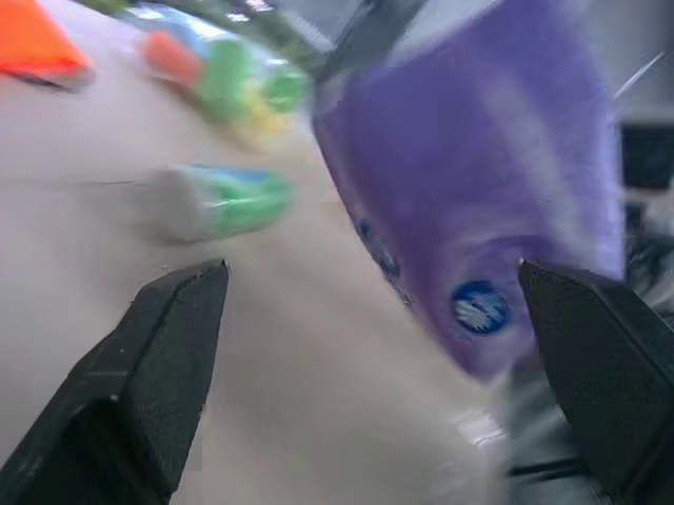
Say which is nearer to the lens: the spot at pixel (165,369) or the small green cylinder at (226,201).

The spot at pixel (165,369) is closer.

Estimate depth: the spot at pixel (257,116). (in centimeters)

Depth: 47.6 centimeters.

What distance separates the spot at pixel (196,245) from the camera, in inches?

Roughly 11.4 inches from the viewpoint.

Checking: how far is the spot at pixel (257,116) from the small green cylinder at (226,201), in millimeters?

It comes to 223 millimeters.

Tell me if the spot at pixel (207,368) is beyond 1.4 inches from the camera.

Yes

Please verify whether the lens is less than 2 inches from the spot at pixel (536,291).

No

